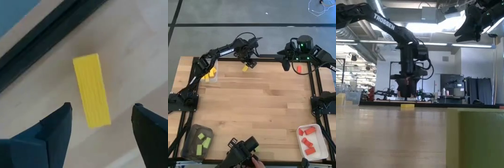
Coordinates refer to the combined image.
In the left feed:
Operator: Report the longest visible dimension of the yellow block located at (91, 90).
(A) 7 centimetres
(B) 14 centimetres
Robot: A
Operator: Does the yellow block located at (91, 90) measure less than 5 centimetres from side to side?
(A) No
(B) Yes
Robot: B
